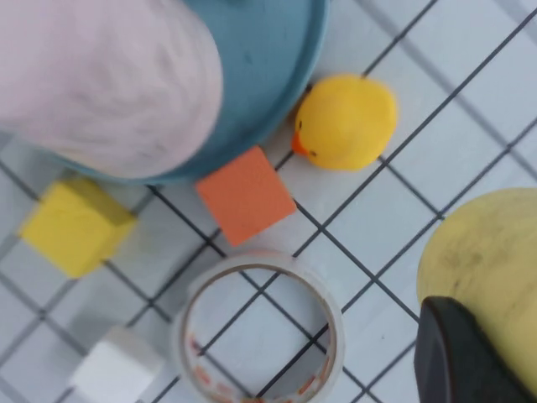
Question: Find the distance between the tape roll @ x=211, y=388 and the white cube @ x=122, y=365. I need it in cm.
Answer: 5.0 centimetres

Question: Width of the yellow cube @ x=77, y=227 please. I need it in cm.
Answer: 4.4 centimetres

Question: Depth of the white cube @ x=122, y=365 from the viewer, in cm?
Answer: 27.3 centimetres

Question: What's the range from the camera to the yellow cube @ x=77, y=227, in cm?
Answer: 25.9 centimetres

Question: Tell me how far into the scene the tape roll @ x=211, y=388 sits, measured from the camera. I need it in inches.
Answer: 11.2 inches

